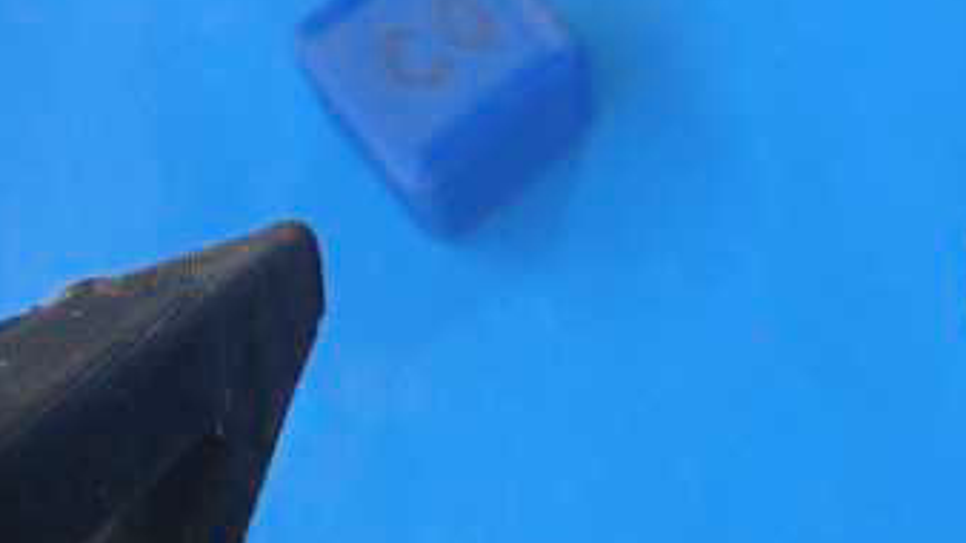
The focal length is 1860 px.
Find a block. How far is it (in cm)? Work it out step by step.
Pixel: (441, 67)
Edges: (357, 147), (547, 5)
Size in pixels = √((547 − 357)² + (147 − 5)²) = 237 px
Real size ≈ 4.3 cm
Depth = focal length × real size / size in pixels = 1860 × 4.3 / 237 = 33.7 cm
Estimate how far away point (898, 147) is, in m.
0.36
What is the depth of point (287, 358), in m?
0.15
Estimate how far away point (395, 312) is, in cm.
35.6
